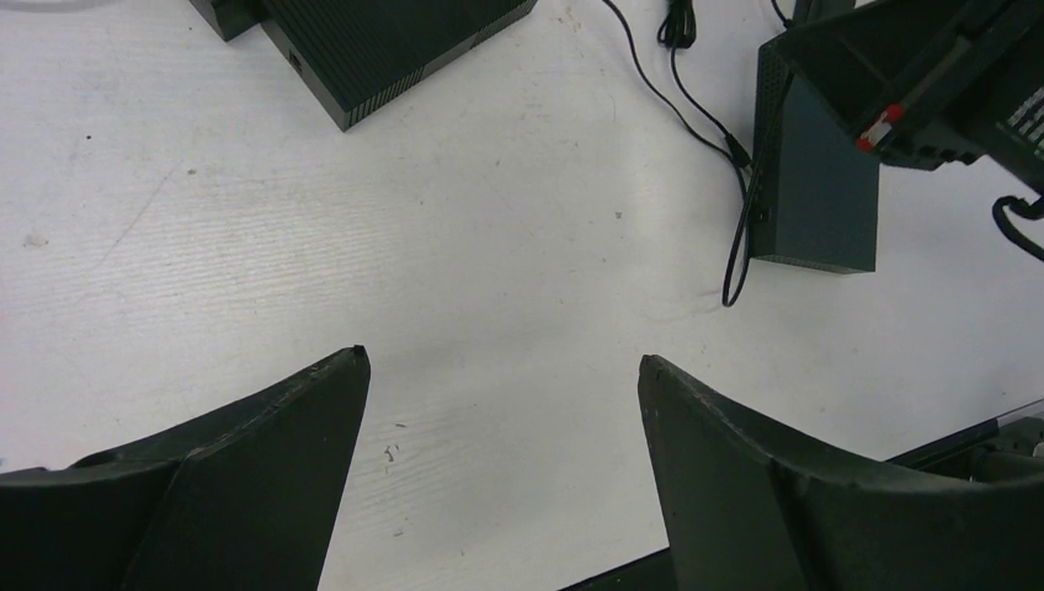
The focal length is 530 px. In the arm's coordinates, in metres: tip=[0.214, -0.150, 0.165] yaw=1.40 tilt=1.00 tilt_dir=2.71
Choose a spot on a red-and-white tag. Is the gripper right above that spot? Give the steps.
Red-and-white tag: at (877, 127)
Going straight down, the gripper lands at: (406, 347)
Error right in the image ≈ 0.164 m
Error up in the image ≈ 0.094 m
Image right, in the arm's axes = (cos(yaw), sin(yaw)) = (cos(1.40), sin(1.40)) = (0.170, 0.985)
Image up, in the arm's axes = (-sin(yaw), cos(yaw)) = (-0.985, 0.170)
Move = error right * image right + error up * image up = 0.164 * (0.170, 0.985) + 0.094 * (-0.985, 0.170) = (-0.065, 0.178) m
New position = tip + move = (0.214, -0.150) + (-0.065, 0.178) = (0.149, 0.028) m
Length of the move = sqrt((-0.065)^2 + 0.178^2) = 0.189 m
Lined up (within 0.02 m)? 0.189 >= 0.02, so no
